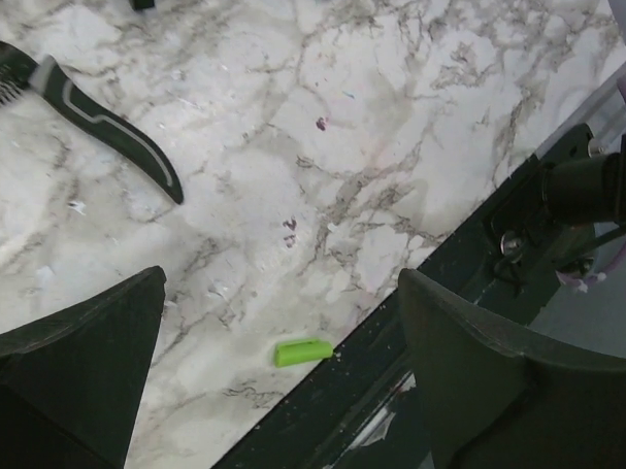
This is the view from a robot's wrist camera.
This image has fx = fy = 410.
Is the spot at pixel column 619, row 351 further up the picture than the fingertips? No.
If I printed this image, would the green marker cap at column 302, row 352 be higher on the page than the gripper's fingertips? No.
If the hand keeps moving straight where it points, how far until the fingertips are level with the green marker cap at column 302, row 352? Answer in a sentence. Moving straight along its axis, the tool tip reaches the level of the green marker cap at column 302, row 352 after 30 mm.
